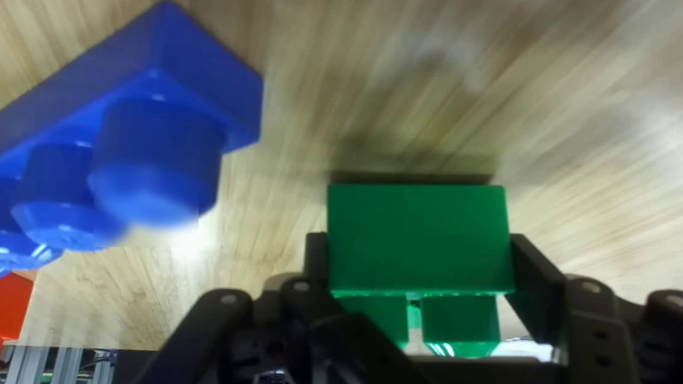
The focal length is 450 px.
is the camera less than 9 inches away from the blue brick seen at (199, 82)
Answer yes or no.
yes
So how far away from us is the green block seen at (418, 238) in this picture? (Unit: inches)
6.0 inches
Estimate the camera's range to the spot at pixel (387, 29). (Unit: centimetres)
10.1 centimetres
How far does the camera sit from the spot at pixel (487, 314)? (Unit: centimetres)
14.9 centimetres
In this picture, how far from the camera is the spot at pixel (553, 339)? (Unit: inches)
5.0 inches
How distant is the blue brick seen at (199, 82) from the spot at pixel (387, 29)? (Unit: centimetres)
4.3 centimetres
